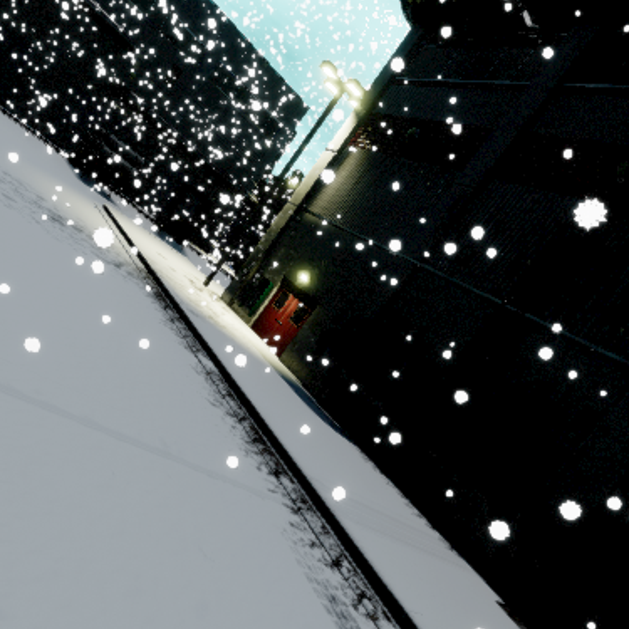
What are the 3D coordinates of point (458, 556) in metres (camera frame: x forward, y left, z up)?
(10.28, -2.88, -4.85)

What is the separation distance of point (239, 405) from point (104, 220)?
15418 millimetres

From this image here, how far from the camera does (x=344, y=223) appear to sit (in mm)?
19875

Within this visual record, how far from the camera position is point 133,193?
4441 cm

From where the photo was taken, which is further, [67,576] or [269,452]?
[269,452]

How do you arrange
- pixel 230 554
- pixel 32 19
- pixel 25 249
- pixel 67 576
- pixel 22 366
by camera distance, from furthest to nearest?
pixel 32 19 > pixel 25 249 > pixel 22 366 > pixel 230 554 > pixel 67 576

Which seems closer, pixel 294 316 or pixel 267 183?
pixel 294 316

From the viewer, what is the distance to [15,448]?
4.25 meters

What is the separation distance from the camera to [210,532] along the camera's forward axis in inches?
202

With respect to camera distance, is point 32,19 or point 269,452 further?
point 32,19

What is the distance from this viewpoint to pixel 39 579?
10.3 feet

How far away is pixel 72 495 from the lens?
13.7 ft

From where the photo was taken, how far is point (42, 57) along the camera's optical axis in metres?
38.9

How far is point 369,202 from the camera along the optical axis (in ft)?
63.9

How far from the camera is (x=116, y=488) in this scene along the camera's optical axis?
4.73 meters

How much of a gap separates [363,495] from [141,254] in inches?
499

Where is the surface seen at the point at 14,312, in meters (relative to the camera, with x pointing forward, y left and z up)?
(6.98, 3.97, 0.00)

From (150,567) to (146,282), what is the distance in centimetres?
1283

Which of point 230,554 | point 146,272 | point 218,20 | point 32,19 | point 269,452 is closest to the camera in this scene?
point 230,554

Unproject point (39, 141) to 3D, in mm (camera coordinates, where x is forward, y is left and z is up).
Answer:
(36711, 18202, 11110)

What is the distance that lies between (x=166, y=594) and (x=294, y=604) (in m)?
1.62

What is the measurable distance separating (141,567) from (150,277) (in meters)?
13.7

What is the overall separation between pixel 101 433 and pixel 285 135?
1806 inches
